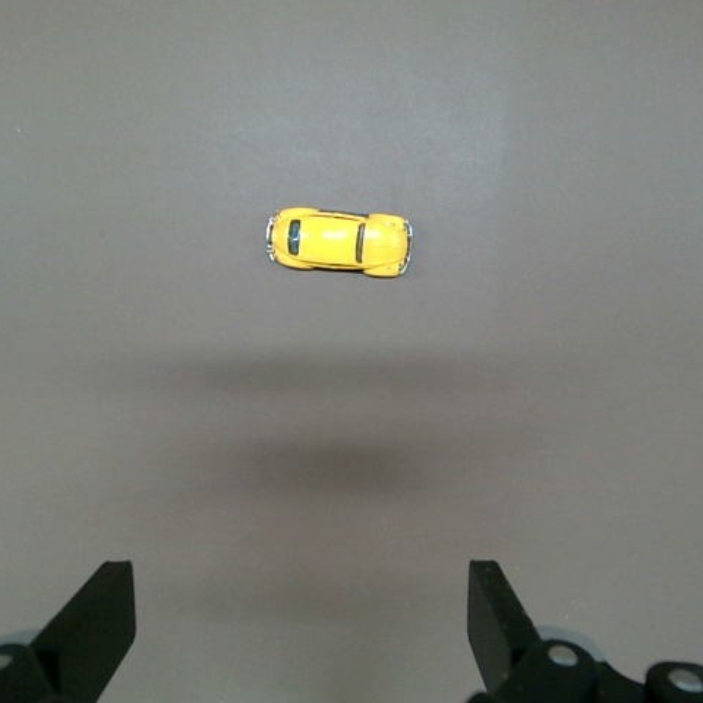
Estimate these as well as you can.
<question>What is the real-world size of the yellow beetle car at its longest? Give it in cm.</question>
<answer>11.1</answer>
<question>The yellow beetle car: how wide? Give it in cm.</question>
<answer>4.3</answer>
<question>How far is the yellow beetle car from me, looking through this camera? Give it in cm.</question>
<answer>42.7</answer>
